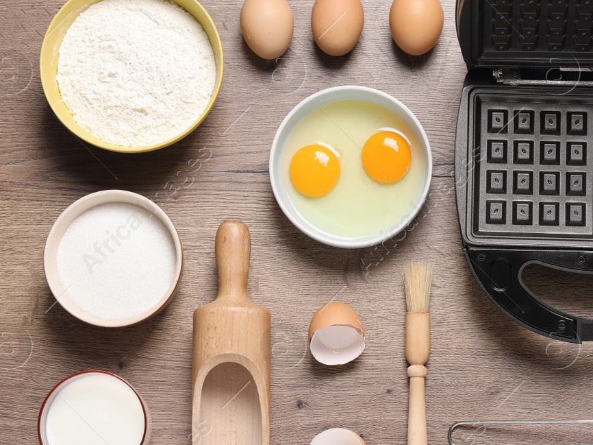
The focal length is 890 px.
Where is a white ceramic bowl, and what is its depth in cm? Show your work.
Location: (283, 166)
Edges: (281, 209), (411, 110)
Size in pixels = √((411 - 281)² + (209 - 110)²) = 163 px
Physical size ≈ 12.9 cm
Distance from the camera = focal length × physical size / size in pixels = 890 × 12.9 / 163 = 70.4 cm
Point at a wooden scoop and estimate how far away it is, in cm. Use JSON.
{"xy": [230, 374], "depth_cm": 69.6}
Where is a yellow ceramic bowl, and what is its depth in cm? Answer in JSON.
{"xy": [89, 2], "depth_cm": 70.7}
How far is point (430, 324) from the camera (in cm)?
71.3
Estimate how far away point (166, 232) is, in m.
0.702
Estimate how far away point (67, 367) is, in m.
0.710
